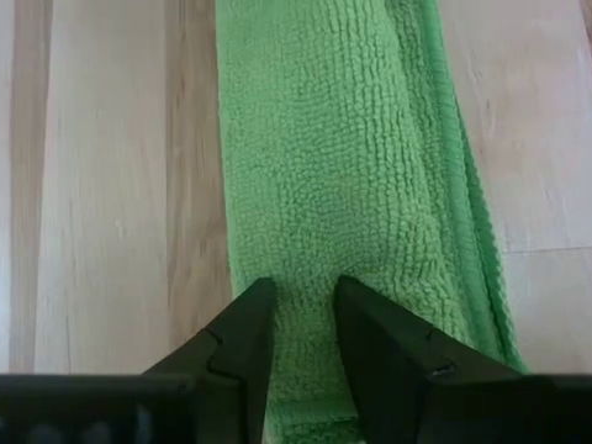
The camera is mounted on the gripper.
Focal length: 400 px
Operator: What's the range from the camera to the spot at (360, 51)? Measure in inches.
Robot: approx. 4.4 in
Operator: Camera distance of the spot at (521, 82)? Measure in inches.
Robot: approx. 5.0 in
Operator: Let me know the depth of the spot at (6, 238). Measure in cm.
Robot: approx. 12.8 cm
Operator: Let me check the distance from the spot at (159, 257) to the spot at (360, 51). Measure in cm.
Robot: approx. 8.6 cm
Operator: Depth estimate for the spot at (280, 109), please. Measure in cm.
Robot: approx. 11.5 cm
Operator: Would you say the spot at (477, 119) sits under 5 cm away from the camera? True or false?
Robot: false
